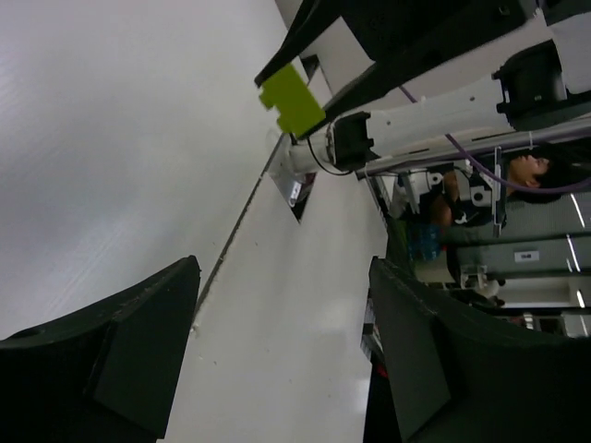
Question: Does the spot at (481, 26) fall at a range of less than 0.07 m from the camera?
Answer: no

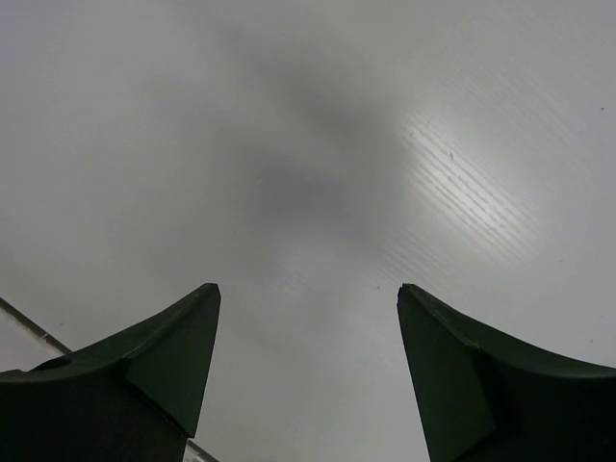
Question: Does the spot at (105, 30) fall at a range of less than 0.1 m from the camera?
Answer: no

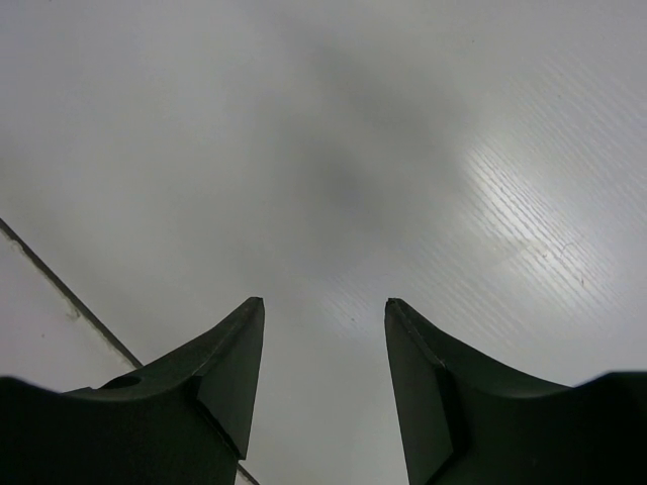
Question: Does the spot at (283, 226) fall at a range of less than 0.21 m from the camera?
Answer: no

